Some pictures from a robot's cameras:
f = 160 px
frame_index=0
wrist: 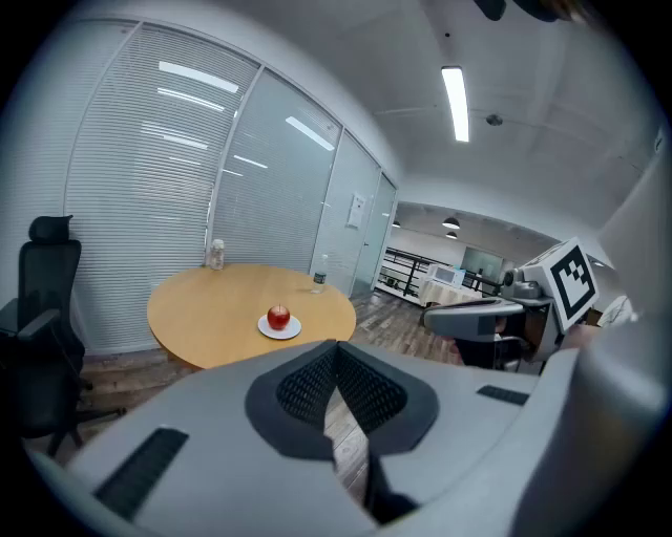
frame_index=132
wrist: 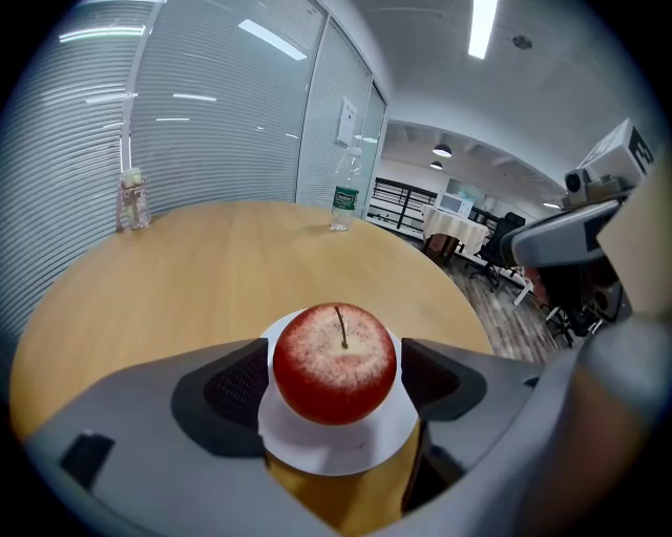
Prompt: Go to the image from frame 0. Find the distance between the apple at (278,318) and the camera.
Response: About 49 cm.

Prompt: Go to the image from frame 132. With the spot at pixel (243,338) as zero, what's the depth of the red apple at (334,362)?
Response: About -7 cm.

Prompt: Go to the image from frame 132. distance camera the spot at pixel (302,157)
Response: About 108 cm.

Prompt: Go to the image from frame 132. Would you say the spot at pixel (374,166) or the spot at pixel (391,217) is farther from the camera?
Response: The spot at pixel (391,217).

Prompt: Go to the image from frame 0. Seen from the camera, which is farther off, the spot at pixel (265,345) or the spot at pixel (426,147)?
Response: The spot at pixel (426,147).

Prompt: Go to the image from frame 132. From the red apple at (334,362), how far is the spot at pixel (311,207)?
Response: About 67 cm.

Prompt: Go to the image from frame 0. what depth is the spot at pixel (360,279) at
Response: About 299 cm.

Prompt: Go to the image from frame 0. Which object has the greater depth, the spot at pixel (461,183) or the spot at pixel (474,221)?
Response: The spot at pixel (474,221).

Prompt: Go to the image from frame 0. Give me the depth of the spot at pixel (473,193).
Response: About 236 cm.

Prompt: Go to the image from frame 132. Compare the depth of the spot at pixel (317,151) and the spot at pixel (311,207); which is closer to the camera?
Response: The spot at pixel (311,207).

